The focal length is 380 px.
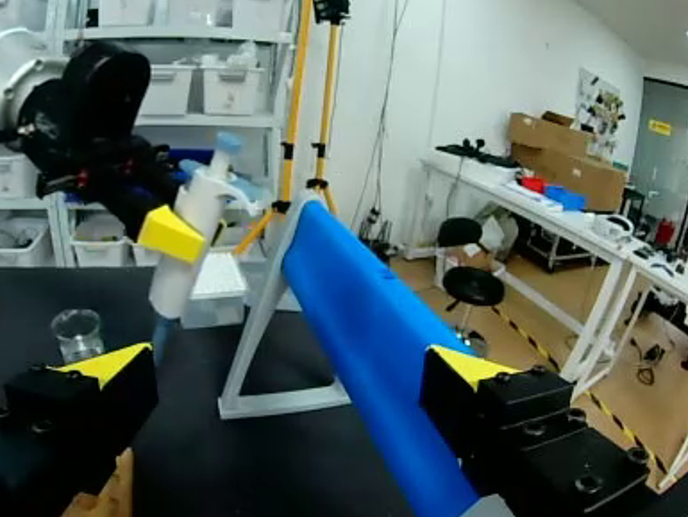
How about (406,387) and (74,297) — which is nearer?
(406,387)

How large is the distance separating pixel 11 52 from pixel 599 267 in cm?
405.2

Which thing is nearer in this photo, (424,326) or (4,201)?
(424,326)

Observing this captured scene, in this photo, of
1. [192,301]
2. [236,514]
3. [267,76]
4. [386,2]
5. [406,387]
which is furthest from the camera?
[386,2]

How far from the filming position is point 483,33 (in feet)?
8.292

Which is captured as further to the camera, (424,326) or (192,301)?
(192,301)

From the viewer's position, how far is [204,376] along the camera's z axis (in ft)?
1.503

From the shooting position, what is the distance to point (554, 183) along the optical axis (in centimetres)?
270.7

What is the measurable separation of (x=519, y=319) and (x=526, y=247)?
3.765 feet

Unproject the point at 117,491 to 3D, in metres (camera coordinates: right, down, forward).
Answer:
(-0.200, 0.230, 0.259)

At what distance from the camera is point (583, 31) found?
9.701 ft

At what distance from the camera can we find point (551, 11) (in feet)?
8.855

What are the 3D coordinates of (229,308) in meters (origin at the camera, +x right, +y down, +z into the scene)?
(-0.173, 0.079, 0.557)

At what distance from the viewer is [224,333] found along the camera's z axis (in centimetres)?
54.7

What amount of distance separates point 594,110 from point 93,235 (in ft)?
15.929

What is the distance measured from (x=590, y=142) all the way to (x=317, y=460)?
457.3 centimetres

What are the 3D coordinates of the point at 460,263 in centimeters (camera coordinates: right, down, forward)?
(71.2, 4.3, 223.9)

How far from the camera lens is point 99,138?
8.62 inches

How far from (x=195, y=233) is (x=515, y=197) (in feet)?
6.039

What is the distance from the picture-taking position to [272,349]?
1.759 ft

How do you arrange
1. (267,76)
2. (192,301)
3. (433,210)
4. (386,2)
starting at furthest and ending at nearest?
1. (433,210)
2. (386,2)
3. (267,76)
4. (192,301)

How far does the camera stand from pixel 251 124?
164.4 cm

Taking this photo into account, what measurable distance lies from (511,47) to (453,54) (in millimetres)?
722
